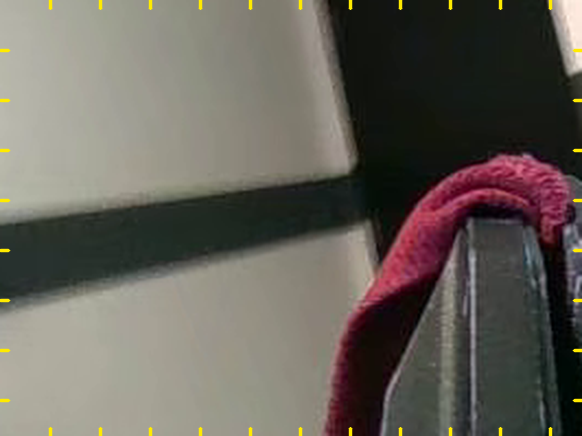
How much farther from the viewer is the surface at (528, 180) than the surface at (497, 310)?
1.0 inches
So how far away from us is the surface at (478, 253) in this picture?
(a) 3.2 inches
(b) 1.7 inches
(a) 3.2 inches
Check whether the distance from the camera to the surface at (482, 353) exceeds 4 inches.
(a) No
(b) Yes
(a) No
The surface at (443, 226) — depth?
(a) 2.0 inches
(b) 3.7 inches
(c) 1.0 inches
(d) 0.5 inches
(b) 3.7 inches
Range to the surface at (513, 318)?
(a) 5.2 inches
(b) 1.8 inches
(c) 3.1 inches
(c) 3.1 inches
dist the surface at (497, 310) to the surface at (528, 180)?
1.1 inches
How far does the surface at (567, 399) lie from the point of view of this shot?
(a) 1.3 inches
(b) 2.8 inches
(b) 2.8 inches
